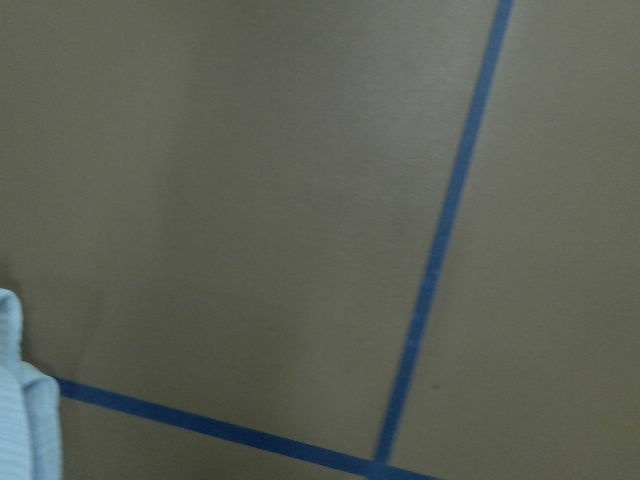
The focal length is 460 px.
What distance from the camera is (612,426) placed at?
11.24 inches

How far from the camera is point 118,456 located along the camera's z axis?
27.1 centimetres

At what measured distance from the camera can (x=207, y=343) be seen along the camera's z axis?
0.280 m

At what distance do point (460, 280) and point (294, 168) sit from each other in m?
0.126

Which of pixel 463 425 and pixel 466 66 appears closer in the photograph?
pixel 463 425

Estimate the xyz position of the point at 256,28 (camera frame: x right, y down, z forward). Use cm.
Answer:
(-4.2, -13.7, 30.1)

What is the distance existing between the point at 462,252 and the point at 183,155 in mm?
186

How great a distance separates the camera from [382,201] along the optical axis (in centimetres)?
29.3

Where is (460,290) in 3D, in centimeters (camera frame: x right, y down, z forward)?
(8.7, 3.2, 28.9)

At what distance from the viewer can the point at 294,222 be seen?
0.950 ft

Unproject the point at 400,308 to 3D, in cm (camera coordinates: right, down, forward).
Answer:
(4.9, 4.3, 28.7)

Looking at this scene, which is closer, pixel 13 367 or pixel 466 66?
pixel 13 367

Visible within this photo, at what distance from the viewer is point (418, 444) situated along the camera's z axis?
0.919 feet

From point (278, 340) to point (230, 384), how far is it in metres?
0.039

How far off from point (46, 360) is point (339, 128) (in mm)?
227

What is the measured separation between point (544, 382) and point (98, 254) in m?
0.285

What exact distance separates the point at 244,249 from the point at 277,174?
52mm

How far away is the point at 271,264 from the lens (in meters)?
0.286

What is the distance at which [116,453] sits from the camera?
271mm

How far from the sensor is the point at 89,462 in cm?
26.9
